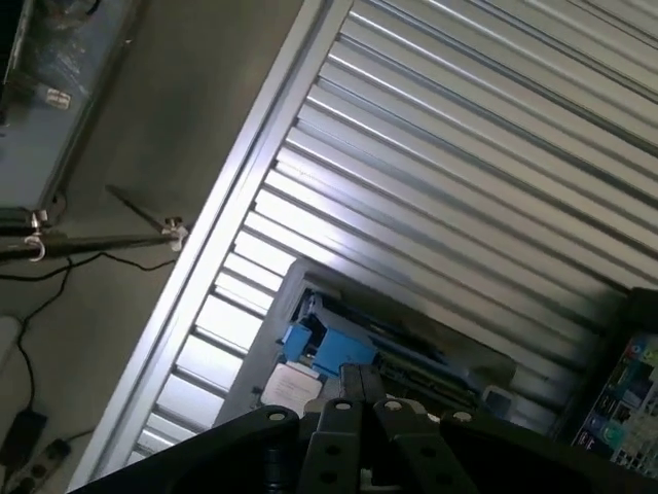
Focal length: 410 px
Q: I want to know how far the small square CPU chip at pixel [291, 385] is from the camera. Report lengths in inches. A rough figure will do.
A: 13 inches
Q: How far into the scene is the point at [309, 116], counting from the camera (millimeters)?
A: 344 millimeters
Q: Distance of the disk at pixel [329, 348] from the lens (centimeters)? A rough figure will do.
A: 19 centimeters
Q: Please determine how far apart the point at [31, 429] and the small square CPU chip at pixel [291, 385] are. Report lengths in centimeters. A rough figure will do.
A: 128 centimeters
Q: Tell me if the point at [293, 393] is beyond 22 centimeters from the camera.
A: Yes
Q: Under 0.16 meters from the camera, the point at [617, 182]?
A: No
